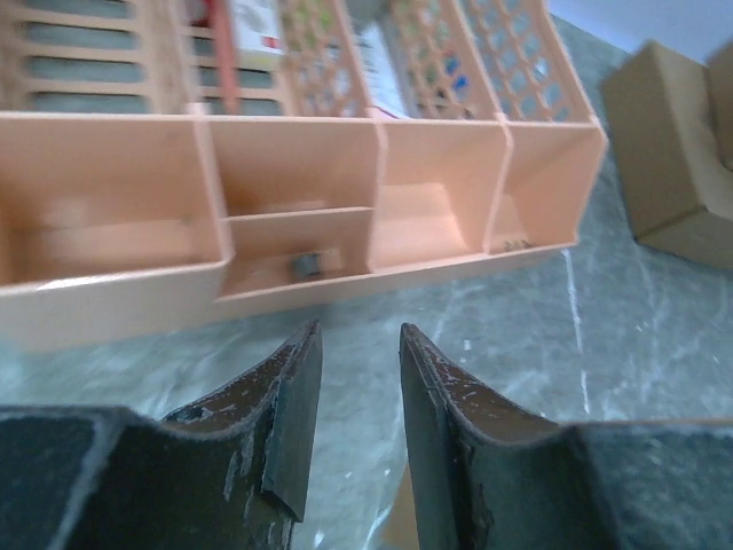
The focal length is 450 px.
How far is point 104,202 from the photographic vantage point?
204 mm

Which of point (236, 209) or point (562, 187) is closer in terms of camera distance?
point (236, 209)

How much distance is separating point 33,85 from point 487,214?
260 mm

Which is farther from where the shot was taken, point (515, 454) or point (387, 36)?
point (387, 36)

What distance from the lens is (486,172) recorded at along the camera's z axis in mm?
261

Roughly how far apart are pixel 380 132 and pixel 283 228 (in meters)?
0.065

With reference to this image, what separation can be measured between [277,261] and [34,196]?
0.371 feet

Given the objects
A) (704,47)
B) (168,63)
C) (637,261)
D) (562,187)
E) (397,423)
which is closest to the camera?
(168,63)

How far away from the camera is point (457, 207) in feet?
0.947

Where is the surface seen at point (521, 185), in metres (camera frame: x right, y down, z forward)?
(0.119, -0.071, 0.341)

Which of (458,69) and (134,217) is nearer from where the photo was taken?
(134,217)

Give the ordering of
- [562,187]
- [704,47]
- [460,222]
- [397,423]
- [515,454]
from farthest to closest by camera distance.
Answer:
[704,47] > [562,187] > [460,222] > [397,423] > [515,454]

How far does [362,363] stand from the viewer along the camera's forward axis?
0.261m

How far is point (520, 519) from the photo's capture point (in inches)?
1.94

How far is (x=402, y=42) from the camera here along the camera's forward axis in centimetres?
31.4

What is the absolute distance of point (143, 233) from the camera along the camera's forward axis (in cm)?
23.4

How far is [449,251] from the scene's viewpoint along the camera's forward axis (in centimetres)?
28.3

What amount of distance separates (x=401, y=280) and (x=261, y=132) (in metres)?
0.116

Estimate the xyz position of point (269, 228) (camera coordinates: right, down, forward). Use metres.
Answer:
(-0.045, -0.023, 0.212)

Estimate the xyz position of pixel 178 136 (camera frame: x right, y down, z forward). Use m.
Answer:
(-0.074, -0.056, 0.175)

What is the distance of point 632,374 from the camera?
344 mm

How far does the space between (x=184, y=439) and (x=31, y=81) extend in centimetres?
27.6

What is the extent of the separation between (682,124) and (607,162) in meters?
0.064
